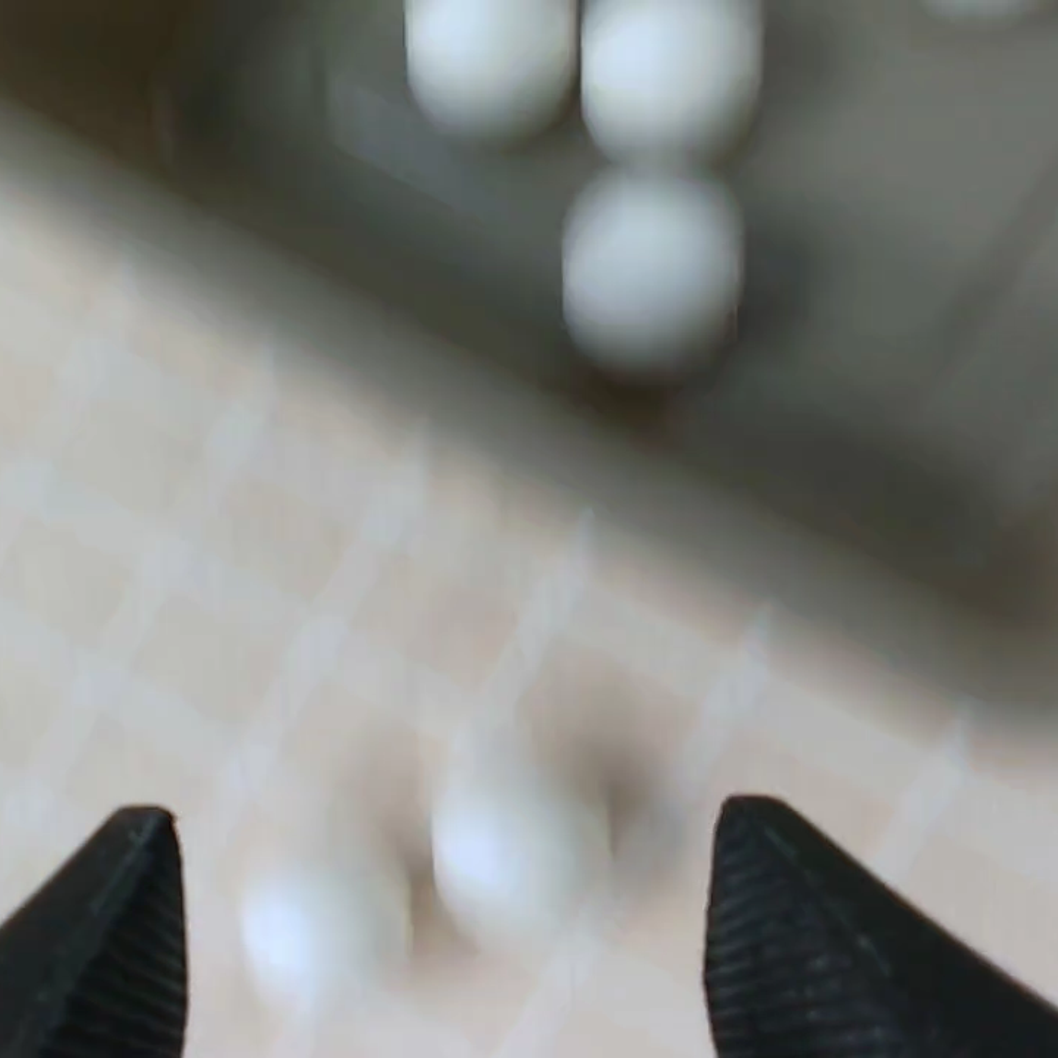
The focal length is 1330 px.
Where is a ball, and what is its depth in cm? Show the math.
Pixel: (651, 225)
Opposite edges: (653, 174), (653, 372)
Apparent size = 372 - 174 = 198 px
Physical size ≈ 4.3 cm
Distance from the camera = focal length * physical size / apparent size = 1330 * 4.3 / 198 = 28.9 cm
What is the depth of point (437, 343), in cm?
24.0
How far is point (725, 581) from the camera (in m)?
0.222
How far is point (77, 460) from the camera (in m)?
0.354
